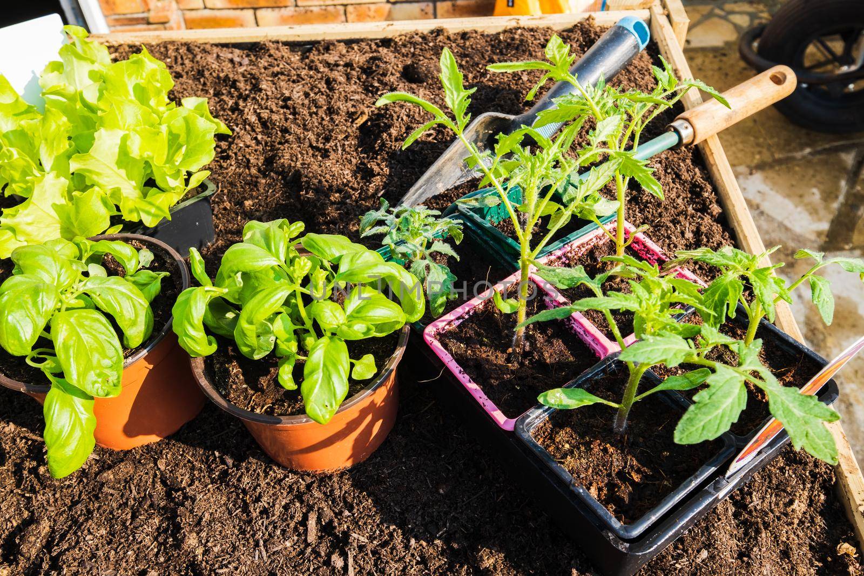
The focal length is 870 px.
Compare the metal garden trowel at (506,123) with the pink plastic seedling tray at (472,306): which one is closer to the camera?
Answer: the pink plastic seedling tray
Let me know the depth of the terracotta plastic pot at (330,436). (in m) Round it.
Answer: 0.55 m
How wide do my fingers need to spread to hold the pink plastic seedling tray at (472,306)? (in m) Round it.
Answer: 0.10 m
Tell me the distance from the camera to the black plastic pot at (585,494). (in m) Round it.
Answer: 0.49 m
Can I get the width of the black plastic pot at (585,494)? (in m) Round it.
Answer: 0.11 m
